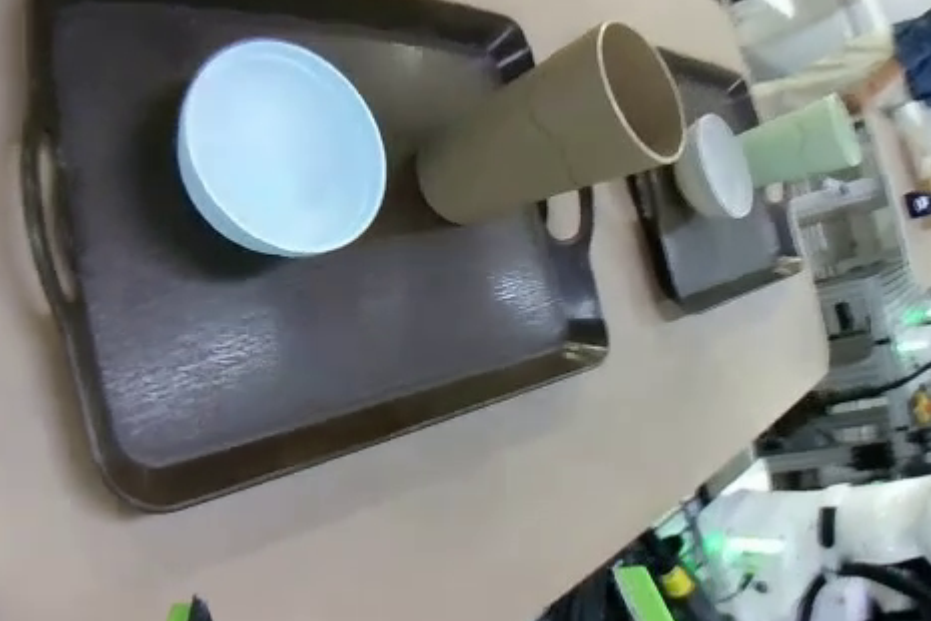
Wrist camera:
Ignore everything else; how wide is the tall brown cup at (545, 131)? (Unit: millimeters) 72 mm.
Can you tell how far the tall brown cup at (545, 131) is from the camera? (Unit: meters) 0.384 m.
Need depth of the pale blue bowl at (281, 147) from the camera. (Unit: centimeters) 36.5 cm.
